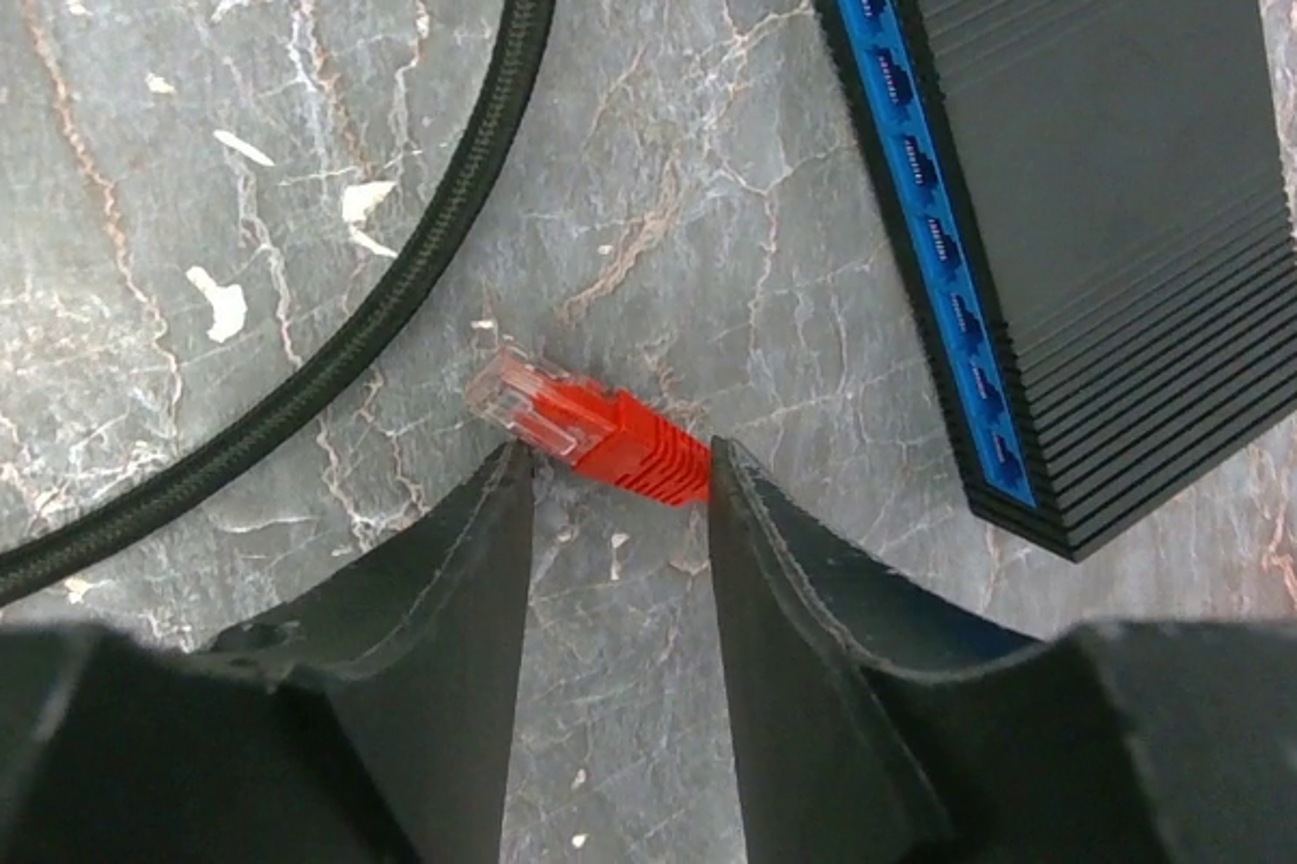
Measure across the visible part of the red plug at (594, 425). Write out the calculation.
Physical size ≈ 1.4 cm
Endpoints: (575, 468), (610, 391)
Apparent size = √((610 - 575)² + (468 - 391)²) = 85 px
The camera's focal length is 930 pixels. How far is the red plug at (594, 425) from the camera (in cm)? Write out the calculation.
Distance = focal length × physical size / apparent size = 930 × 1.4 / 85 = 15.3 cm
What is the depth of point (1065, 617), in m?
0.21
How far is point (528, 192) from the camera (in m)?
0.14
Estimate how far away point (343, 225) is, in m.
0.14
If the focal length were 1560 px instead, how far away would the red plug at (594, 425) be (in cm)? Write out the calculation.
Distance = focal length × physical size / apparent size = 1560 × 1.4 / 85 = 25.7 cm
